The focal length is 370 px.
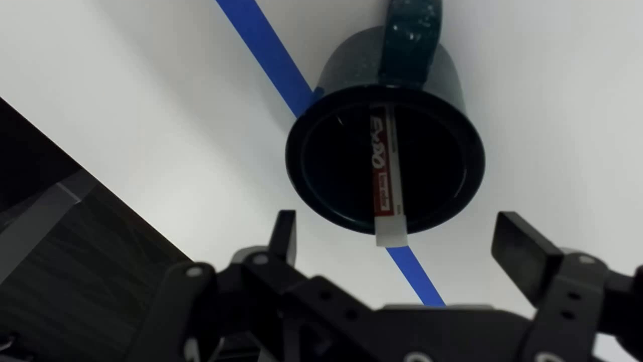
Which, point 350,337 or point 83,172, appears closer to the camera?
point 350,337

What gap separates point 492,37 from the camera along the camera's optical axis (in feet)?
0.762

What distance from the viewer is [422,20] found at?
0.159m

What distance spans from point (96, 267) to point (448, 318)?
106.87 inches

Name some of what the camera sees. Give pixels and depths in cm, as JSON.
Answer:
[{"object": "marker", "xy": [387, 166], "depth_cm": 21.2}, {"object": "dark teal cup", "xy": [351, 60], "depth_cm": 20.5}]

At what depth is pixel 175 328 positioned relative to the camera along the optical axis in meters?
0.086

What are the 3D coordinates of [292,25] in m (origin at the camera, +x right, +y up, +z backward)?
(-0.021, 0.105, -0.247)

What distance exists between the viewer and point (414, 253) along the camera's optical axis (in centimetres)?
38.2

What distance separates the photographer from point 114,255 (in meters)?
2.201

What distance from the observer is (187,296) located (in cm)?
9.7

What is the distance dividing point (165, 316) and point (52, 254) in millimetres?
2786

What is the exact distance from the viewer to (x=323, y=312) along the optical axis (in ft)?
0.280

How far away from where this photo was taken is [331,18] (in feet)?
0.786

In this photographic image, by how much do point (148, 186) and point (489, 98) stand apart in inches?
12.78

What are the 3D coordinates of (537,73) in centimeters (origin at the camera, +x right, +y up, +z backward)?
(14.0, 7.2, -24.2)

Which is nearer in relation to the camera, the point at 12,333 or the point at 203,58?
the point at 203,58

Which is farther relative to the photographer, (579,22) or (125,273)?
(125,273)

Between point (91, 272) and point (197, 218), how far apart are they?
96.46 inches
